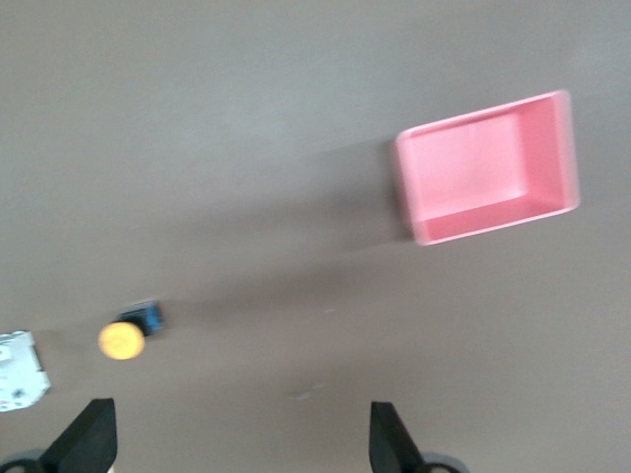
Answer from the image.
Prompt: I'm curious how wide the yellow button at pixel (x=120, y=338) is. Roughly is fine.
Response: About 4 centimetres

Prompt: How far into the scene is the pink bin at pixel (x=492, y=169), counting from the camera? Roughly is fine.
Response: About 46 centimetres

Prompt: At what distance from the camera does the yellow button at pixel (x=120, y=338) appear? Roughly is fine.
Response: About 42 centimetres

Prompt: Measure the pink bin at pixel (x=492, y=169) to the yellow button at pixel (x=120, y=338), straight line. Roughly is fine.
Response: About 42 centimetres

